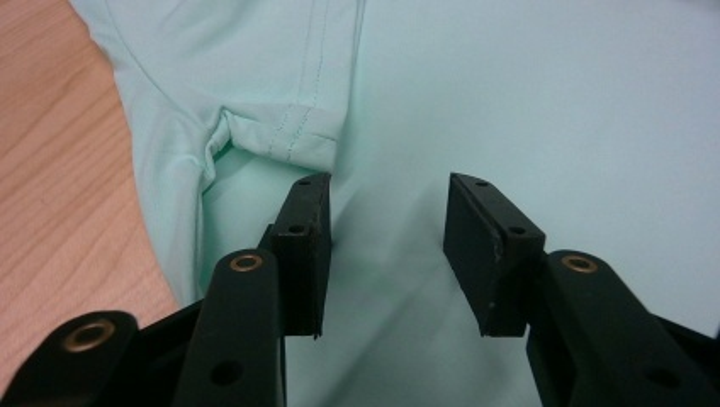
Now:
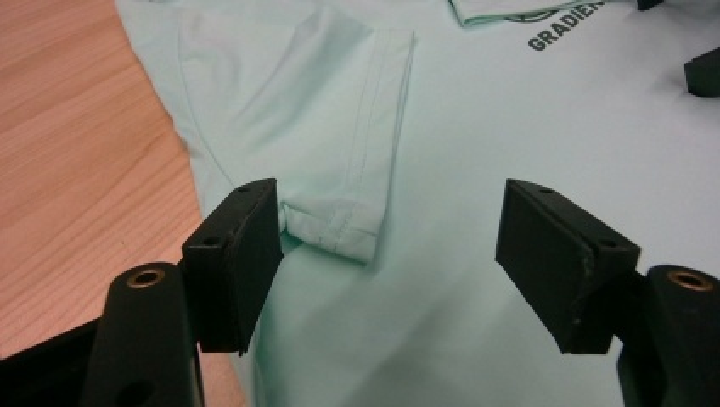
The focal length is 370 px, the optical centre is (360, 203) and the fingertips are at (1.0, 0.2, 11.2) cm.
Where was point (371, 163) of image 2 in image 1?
[328, 65]
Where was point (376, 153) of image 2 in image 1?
[334, 55]
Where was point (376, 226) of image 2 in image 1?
[336, 130]
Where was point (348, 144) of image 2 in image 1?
[303, 48]
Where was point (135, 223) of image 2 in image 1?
[57, 176]
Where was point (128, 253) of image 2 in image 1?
[50, 214]
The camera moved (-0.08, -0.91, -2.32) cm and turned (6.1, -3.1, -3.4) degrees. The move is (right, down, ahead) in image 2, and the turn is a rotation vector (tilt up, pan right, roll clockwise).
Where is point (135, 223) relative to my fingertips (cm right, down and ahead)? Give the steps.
Match in image 1: (57, 176)
Lens distortion: small
With the camera's turn undone = (57, 176) rotated by (-6.1, 3.1, 3.4) degrees = (91, 199)
Disparity in x = 91 - 135 = -44 px
Pixels from centre = 91 - 360 = -269 px
Depth = (focal length * move right - pixels from centre * move ahead) / disparity = (370 * (-0.08) - (-269) * (-2.32)) / (-44) = (-29.6 - 624.08) / (-44) = -653.68 / (-44) = 14.9 cm
Right of the camera = (x - centre x) * depth / focal length = (135 - 360) * 14.9 / 370 = -9.1 cm
Down from the camera = (y - centre y) * depth / focal length = (223 - 203) * 14.9 / 370 = 0.8 cm
From the fingertips = (right, down, depth) - fingertips = (-9.1, 0.8, 14.9) - (1.0, 0.2, 11.2) = (-10.1, 0.6, 3.7) cm
Between the fingers? no
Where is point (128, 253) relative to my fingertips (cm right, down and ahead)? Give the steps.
Match in image 1: (50, 214)
Lens distortion: small
With the camera's turn undone = (50, 214) rotated by (-6.1, 3.1, 3.4) degrees = (80, 235)
Disparity in x = 80 - 128 = -48 px
Pixels from centre = 80 - 360 = -280 px
Depth = (focal length * move right - pixels from centre * move ahead) / disparity = (370 * (-0.08) - (-280) * (-2.32)) / (-48) = (-29.6 - 649.6) / (-48) = -679.2 / (-48) = 14.2 cm
Right of the camera = (x - centre x) * depth / focal length = (128 - 360) * 14.2 / 370 = -8.9 cm
Down from the camera = (y - centre y) * depth / focal length = (253 - 203) * 14.2 / 370 = 1.9 cm
From the fingertips = (right, down, depth) - fingertips = (-8.9, 1.9, 14.2) - (1.0, 0.2, 11.2) = (-9.9, 1.7, 3.0) cm
Between the fingers? no
